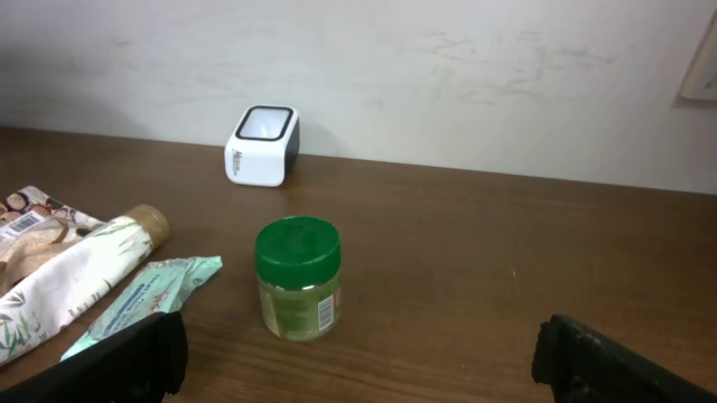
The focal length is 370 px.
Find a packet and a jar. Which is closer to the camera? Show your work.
Packet: pixel (165, 281), depth ≈ 30.3 cm
Jar: pixel (297, 247), depth ≈ 27.4 cm
Comparison: 27.4 < 30.3
Closer to the camera: jar
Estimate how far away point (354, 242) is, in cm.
42.4
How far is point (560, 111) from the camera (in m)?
0.542
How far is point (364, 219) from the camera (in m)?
0.469
